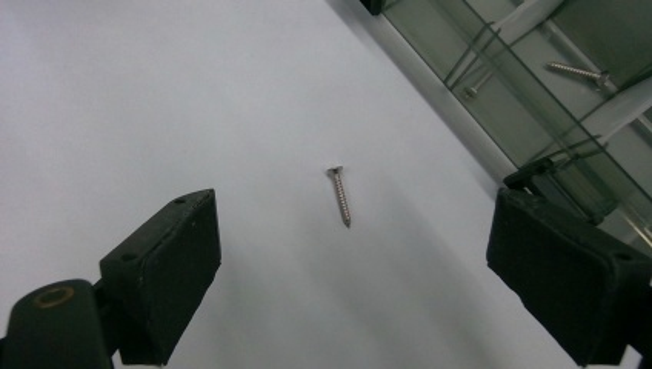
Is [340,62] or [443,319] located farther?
[340,62]

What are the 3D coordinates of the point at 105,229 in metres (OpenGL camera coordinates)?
(-0.086, -0.018, -0.130)

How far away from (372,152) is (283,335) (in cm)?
8.0

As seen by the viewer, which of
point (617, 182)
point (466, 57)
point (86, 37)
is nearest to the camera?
point (617, 182)

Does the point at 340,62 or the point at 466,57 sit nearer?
the point at 466,57

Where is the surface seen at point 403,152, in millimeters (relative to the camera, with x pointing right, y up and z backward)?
(33, 13, -141)

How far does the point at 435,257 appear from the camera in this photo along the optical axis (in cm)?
13.2

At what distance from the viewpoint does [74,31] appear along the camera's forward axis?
148 millimetres

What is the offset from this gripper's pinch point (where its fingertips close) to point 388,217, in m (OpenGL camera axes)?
(0.016, -0.007, -0.022)

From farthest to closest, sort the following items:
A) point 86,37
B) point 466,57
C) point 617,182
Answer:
1. point 86,37
2. point 466,57
3. point 617,182

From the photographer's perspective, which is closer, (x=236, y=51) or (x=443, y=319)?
(x=443, y=319)

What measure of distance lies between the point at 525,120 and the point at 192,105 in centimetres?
13.0

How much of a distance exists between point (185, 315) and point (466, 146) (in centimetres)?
12.3

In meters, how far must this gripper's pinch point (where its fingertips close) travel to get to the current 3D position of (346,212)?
0.02

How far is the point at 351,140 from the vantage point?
14.1cm

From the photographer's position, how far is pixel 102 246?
12.9 centimetres

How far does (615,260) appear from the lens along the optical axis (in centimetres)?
5.9

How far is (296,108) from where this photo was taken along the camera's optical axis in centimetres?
14.3

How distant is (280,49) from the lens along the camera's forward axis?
0.15 meters

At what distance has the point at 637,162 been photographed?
0.14 meters

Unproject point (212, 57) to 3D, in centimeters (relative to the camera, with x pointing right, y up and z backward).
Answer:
(-5.0, 5.6, -14.7)

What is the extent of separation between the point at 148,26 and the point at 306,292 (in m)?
0.14

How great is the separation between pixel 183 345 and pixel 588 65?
20.8cm

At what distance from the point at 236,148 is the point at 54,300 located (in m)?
0.09

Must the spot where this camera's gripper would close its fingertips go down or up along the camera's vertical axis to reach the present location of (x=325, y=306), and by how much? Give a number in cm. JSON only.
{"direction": "down", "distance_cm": 4.0}

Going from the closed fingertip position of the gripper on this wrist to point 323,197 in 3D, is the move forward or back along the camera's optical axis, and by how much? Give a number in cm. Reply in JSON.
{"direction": "forward", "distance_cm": 2.3}

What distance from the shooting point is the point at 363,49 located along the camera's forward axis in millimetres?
150
